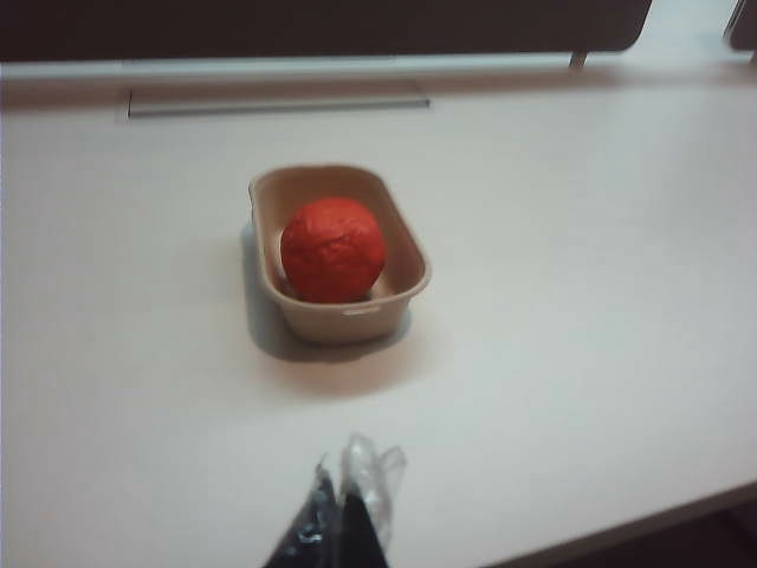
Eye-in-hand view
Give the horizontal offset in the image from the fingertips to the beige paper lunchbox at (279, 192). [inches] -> Something like 3.4 inches to the left.
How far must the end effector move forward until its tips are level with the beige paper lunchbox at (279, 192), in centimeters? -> 37.3 centimeters ahead.
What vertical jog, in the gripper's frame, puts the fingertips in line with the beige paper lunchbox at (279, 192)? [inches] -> The gripper should go 2.9 inches down.
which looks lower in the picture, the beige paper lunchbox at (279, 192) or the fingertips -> In the picture, the fingertips appear lower than the beige paper lunchbox at (279, 192).
